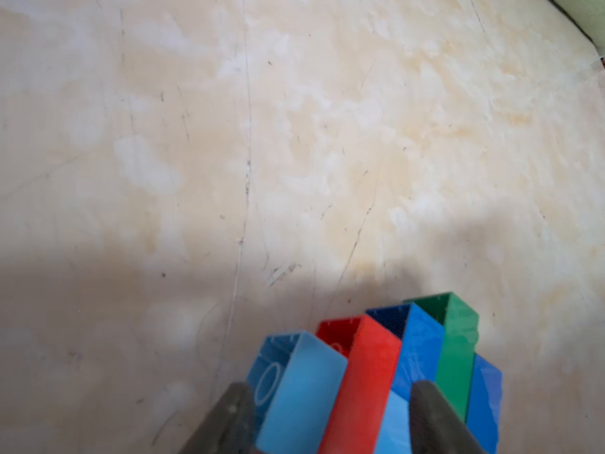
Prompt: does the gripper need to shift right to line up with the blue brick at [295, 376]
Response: Nope

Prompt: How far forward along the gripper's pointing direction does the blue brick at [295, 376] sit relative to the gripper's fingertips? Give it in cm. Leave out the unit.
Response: 0.8

